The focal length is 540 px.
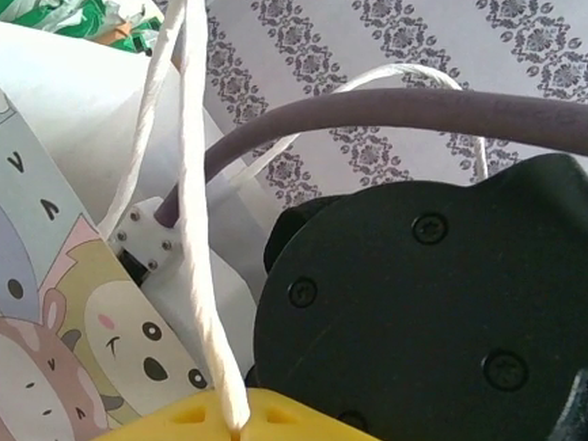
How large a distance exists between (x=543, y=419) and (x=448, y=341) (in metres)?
0.017

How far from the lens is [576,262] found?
0.087 meters

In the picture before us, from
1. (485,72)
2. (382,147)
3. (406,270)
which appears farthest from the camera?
(382,147)

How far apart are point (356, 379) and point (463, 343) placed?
19mm

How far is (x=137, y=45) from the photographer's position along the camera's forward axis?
1.113 feet

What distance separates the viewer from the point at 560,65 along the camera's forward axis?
73.4 cm

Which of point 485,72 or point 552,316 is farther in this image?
point 485,72

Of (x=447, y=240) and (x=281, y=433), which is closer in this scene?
(x=281, y=433)

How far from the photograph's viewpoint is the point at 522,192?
0.095 m

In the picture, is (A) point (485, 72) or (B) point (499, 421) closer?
(B) point (499, 421)

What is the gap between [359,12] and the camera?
2.746ft

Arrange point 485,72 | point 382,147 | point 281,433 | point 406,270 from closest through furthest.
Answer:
point 281,433 → point 406,270 → point 485,72 → point 382,147

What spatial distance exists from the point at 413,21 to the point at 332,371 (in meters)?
0.795

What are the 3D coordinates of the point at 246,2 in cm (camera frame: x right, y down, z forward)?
(-8.2, -37.5, 91.4)

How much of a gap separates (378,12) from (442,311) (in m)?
0.811

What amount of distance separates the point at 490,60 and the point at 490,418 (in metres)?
0.765

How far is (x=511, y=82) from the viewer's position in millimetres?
757

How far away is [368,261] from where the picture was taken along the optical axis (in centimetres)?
10.2

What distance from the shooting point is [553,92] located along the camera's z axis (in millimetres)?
737

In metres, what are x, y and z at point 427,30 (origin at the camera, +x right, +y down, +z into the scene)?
(0.190, -0.275, 0.798)

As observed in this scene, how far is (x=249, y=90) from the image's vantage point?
3.008ft

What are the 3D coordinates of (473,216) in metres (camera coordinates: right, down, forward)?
(0.031, -0.001, 0.097)

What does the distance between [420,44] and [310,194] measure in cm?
27.7
